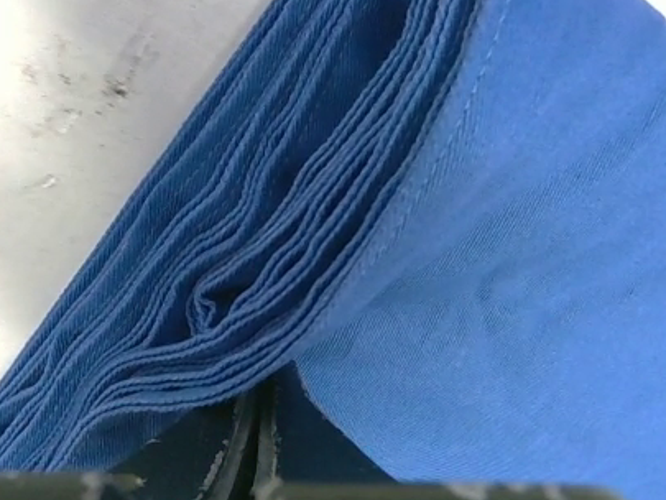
**Which lies at a shorter distance from the camera: pixel [94, 277] or pixel [661, 181]?**
Pixel [94, 277].

**which one is more distant pixel [385, 331] or pixel [165, 295]**
Pixel [385, 331].

**I need to know which is nearer the camera, pixel [558, 344] or pixel [415, 153].**
Pixel [415, 153].

**What's the camera's distance to pixel [513, 300]?**
0.173 m.

**Not the pixel distance, the real one: how far is pixel [558, 344] from pixel [385, 331]?**
0.062 m.

